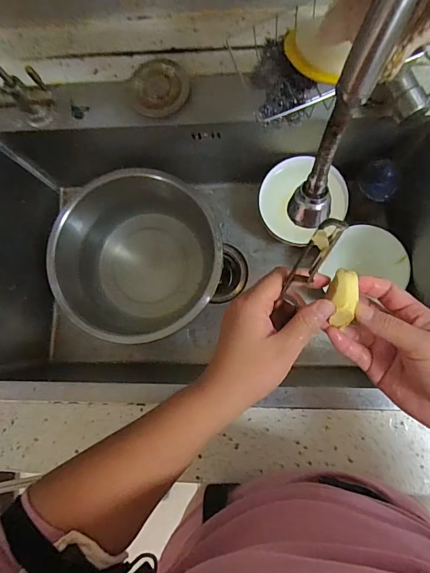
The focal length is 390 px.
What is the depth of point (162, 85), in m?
0.539
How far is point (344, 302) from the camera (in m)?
0.298
